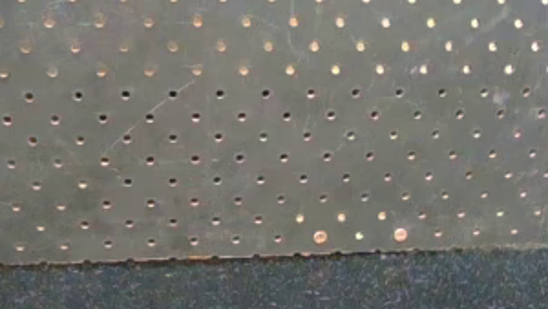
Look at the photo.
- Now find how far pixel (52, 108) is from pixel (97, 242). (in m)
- about 0.090m
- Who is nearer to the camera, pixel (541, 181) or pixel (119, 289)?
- pixel (119, 289)
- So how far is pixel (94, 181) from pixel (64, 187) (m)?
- about 0.018m
